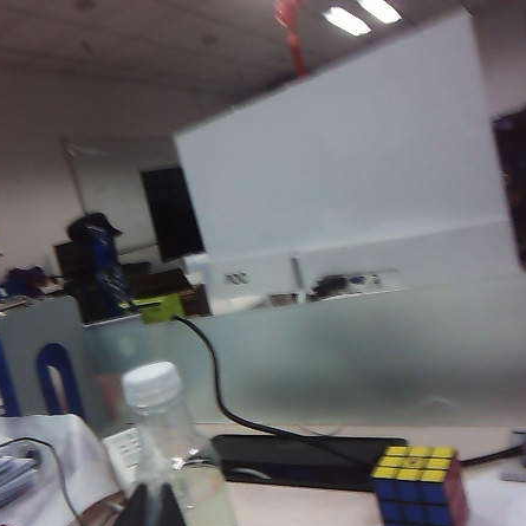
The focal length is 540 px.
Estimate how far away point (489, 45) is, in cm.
428.2
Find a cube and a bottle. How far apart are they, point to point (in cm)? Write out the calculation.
Cube: pixel (421, 498), depth ≈ 42.6 cm
Bottle: pixel (179, 474), depth ≈ 37.6 cm
Gap in the image plane ≈ 19.2 cm
Depth gap = 42.6 - 37.6 = 5.0 cm
Total distance = √(gap in the image plane² + depth gap²) = √(19.2² + 5.0²) = 19.8 cm
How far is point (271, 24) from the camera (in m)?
4.79
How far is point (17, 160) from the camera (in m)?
4.22
